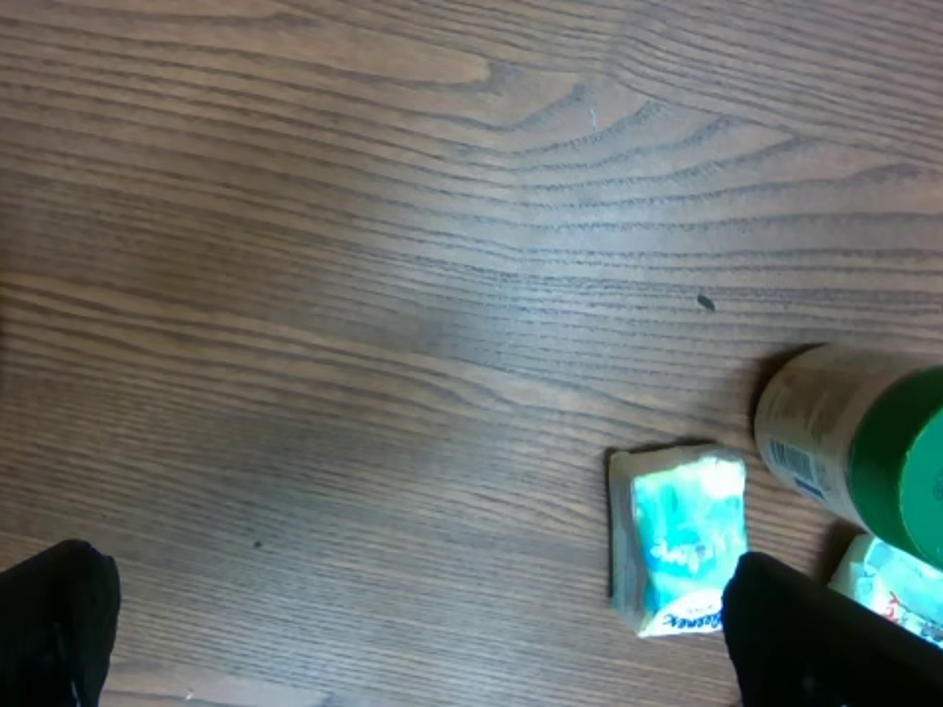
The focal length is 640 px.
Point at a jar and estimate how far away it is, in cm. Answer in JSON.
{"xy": [900, 435], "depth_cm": 19.9}
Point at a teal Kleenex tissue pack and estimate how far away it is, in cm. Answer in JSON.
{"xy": [678, 488], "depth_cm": 25.1}
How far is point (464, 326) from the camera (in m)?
0.269
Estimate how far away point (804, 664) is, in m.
0.078
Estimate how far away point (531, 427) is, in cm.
27.6
